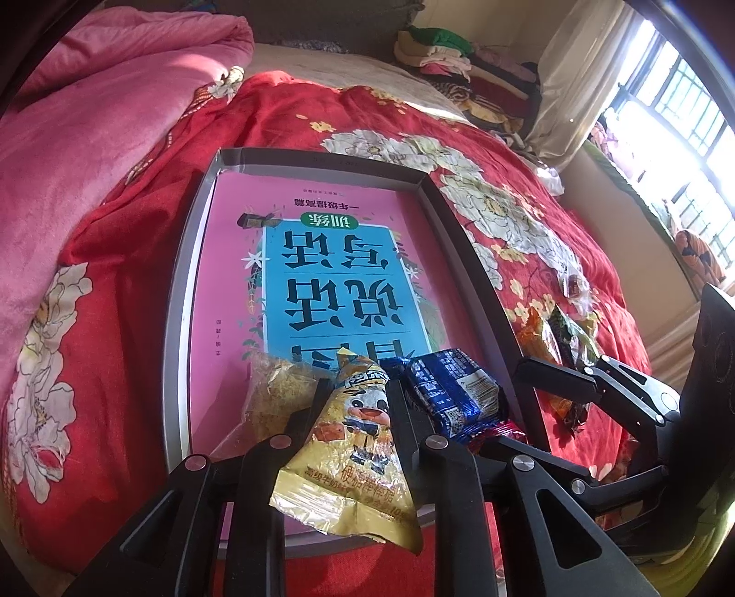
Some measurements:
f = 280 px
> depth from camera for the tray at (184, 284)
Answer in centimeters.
The tray at (184, 284) sits about 14.9 centimeters away.
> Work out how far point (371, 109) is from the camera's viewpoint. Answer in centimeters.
It's 46.0 centimeters away.
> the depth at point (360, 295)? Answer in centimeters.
Looks like 20.4 centimeters.
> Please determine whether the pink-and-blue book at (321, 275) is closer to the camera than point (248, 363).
No
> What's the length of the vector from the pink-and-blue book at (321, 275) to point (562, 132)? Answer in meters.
Best guess: 1.924 meters.
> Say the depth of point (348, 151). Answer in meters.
I'd say 0.319 meters.
